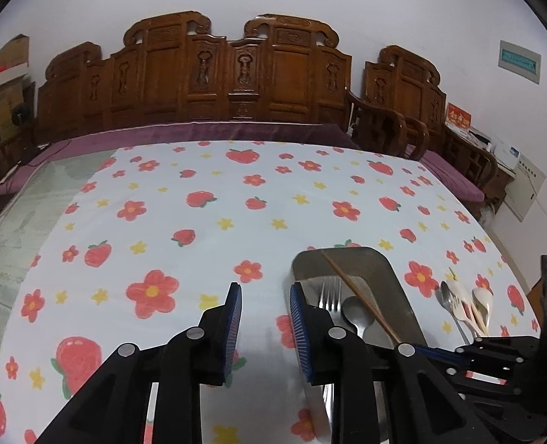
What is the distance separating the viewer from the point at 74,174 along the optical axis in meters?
0.440

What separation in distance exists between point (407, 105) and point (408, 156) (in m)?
0.649

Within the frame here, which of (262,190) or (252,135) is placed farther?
(252,135)

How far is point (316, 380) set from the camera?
60mm

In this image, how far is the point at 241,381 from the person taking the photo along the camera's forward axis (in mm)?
182

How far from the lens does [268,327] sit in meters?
0.231

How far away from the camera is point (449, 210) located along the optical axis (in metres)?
0.483

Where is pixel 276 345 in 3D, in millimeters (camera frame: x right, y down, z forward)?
(3, 128, 217)

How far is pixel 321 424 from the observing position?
0.449 feet

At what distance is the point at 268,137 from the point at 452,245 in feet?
2.720

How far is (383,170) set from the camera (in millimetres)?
589

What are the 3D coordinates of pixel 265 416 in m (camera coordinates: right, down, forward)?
(-0.005, 0.179, 0.156)

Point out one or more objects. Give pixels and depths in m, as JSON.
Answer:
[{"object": "steel fork", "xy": [331, 292], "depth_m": 0.270}, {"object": "metal tray", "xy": [388, 271], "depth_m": 0.246}, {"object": "brown wooden chopstick", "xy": [368, 303], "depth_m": 0.256}]

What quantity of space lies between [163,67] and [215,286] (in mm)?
1270

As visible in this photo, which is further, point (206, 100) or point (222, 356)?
point (206, 100)

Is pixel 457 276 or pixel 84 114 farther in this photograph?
pixel 84 114

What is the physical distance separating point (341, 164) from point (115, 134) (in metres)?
1.144

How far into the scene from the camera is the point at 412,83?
1106 millimetres
